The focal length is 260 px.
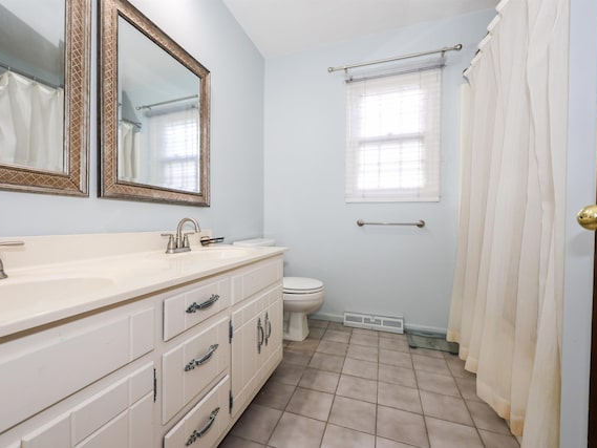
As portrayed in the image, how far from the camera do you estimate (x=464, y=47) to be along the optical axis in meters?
2.08

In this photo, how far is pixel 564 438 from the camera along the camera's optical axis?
0.56 m

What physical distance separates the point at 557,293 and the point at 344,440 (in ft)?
3.19

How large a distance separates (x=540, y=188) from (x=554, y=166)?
121 mm

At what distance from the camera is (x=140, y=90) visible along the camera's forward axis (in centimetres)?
122

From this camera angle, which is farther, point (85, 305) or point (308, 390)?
point (308, 390)

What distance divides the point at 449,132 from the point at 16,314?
98.5 inches

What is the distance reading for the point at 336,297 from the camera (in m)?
2.40

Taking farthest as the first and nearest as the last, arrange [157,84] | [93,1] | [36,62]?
[157,84]
[93,1]
[36,62]

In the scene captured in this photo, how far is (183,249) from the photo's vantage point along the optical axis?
1.32 meters

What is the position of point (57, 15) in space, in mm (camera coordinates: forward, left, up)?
(898, 861, 743)

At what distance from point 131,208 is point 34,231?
376 millimetres

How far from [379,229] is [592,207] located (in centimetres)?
180

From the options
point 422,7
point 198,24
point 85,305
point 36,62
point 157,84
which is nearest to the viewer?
point 85,305

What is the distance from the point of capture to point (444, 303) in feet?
7.12

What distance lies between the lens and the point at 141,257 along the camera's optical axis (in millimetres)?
1097

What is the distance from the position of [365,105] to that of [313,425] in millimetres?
2266

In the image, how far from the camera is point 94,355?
53 centimetres

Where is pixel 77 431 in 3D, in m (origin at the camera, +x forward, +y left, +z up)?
(0.50, 0.44, -0.41)

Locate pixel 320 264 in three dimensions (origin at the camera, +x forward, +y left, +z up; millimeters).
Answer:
(2434, -192, -374)

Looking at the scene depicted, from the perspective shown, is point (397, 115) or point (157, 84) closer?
point (157, 84)

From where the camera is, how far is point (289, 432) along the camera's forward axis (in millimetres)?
1159

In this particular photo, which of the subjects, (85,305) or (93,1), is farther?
(93,1)
